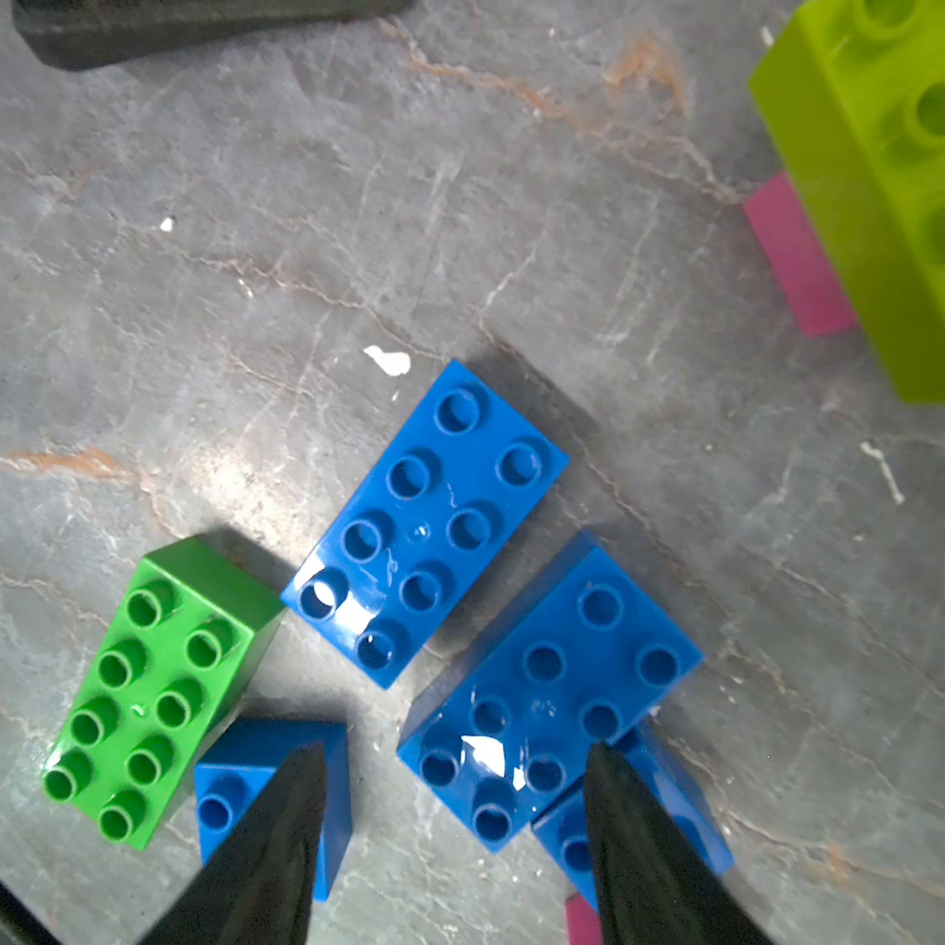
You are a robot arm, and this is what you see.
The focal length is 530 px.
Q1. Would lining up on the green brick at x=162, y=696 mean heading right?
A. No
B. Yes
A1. A

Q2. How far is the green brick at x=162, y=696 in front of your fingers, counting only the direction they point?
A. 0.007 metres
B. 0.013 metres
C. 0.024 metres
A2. C

